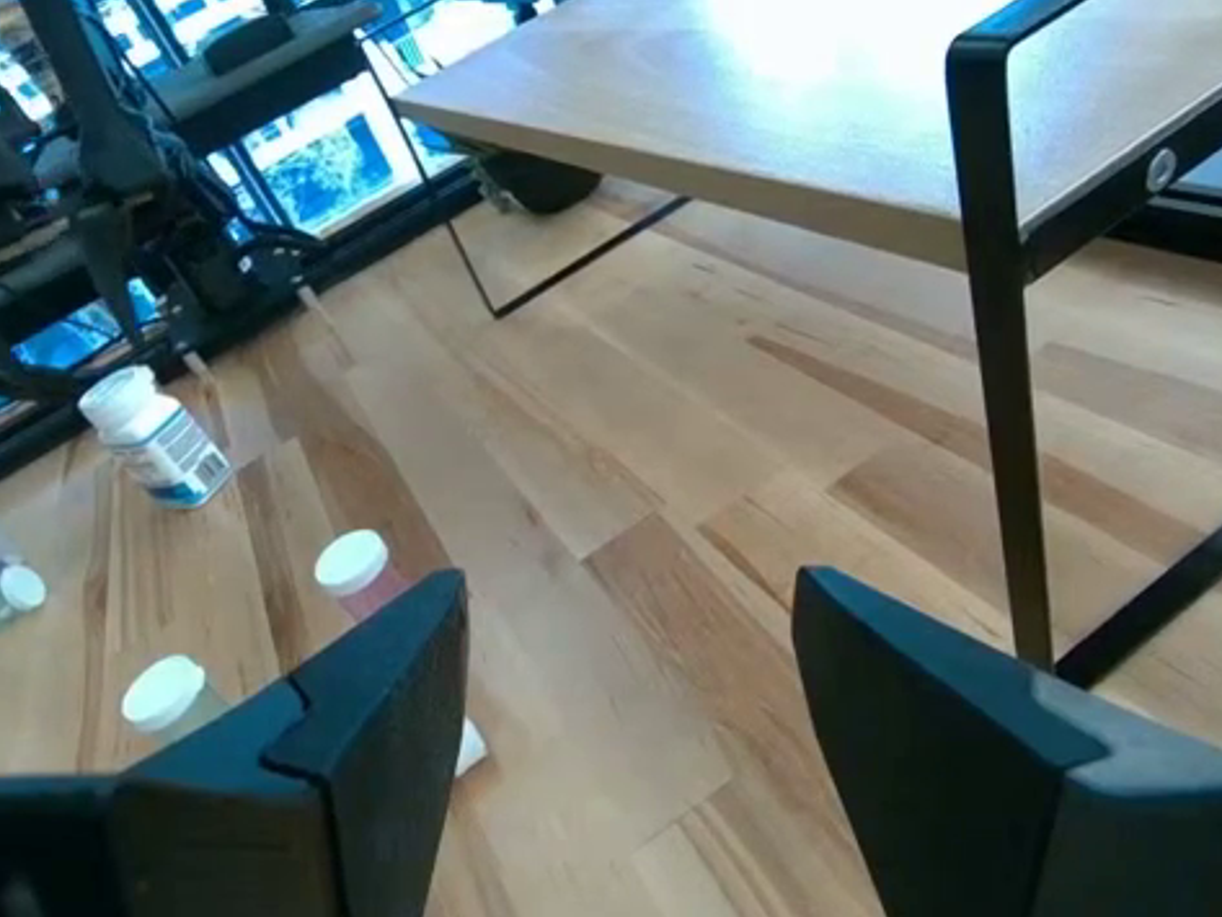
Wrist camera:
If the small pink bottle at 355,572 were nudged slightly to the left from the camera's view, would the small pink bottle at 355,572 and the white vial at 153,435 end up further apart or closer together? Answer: Closer together.
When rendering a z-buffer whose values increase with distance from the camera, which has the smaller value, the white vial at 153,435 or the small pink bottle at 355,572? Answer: The small pink bottle.
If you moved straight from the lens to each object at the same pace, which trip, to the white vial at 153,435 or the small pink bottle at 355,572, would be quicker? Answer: The small pink bottle.
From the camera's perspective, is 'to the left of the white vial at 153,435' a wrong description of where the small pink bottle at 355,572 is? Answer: Yes.
